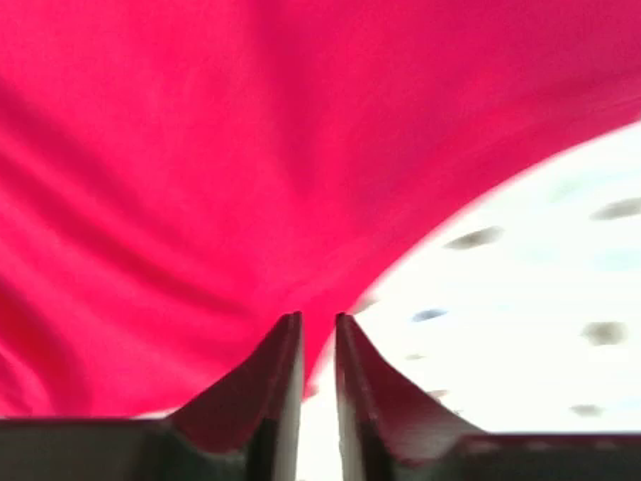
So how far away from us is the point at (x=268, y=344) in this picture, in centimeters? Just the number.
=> 11.7
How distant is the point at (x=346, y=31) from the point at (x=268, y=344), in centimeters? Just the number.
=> 8.6
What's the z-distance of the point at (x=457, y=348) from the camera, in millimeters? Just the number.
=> 238
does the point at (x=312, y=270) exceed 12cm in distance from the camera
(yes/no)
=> Yes
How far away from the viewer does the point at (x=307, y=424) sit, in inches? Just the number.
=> 11.2
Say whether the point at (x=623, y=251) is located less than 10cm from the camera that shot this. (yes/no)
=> No
